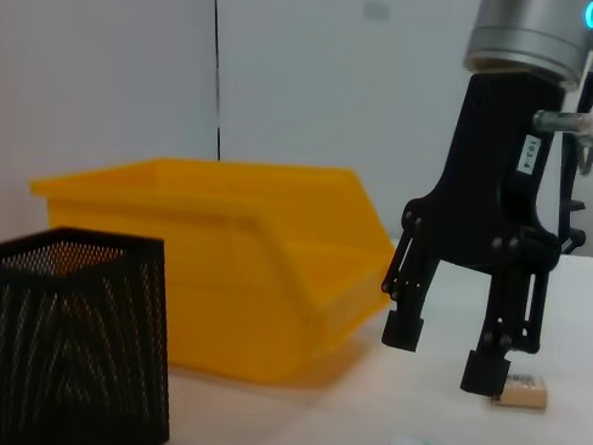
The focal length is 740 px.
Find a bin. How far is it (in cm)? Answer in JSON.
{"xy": [278, 251], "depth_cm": 42.5}
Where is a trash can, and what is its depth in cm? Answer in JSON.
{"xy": [62, 321], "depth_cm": 33.0}
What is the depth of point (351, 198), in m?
0.540
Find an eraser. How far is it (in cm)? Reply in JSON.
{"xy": [524, 390], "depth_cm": 43.1}
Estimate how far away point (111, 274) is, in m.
0.348
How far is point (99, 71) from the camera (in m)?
0.711
